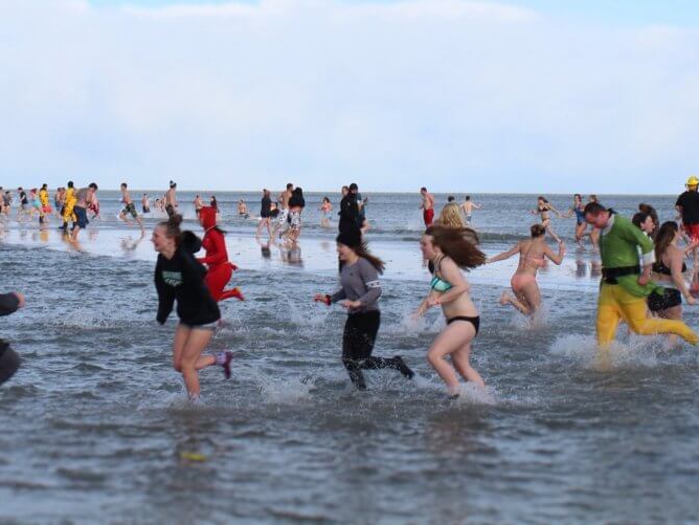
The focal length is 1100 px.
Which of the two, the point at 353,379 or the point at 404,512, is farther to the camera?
the point at 353,379

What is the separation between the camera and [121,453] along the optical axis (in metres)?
7.22

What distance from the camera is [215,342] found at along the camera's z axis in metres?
13.0

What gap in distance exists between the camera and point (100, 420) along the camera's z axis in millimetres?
8267

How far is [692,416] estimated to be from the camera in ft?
27.6

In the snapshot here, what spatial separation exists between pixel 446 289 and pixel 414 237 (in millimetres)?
30699

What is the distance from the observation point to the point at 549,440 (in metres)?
7.67

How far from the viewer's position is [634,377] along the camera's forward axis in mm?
10201

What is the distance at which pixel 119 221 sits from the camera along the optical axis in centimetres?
5476

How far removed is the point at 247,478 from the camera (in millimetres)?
6610

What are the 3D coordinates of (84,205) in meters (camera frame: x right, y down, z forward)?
(-8.76, -1.87, 36.41)

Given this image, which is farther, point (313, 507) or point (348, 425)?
point (348, 425)

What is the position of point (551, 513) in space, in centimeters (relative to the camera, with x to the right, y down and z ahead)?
(108, 134, 588)

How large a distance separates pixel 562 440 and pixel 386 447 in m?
1.25

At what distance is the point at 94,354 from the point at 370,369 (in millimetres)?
3462

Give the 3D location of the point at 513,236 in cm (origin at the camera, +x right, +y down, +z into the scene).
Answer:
(619, -99, 4168)

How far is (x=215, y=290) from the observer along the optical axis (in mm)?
12939

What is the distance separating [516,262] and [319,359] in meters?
14.8

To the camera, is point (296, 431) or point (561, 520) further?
point (296, 431)

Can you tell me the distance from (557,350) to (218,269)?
13.1ft

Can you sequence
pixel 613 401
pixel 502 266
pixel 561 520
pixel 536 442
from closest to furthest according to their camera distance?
pixel 561 520
pixel 536 442
pixel 613 401
pixel 502 266

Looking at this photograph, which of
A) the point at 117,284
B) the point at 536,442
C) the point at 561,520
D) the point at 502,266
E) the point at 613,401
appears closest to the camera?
the point at 561,520

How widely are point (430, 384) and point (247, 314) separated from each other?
5982 mm
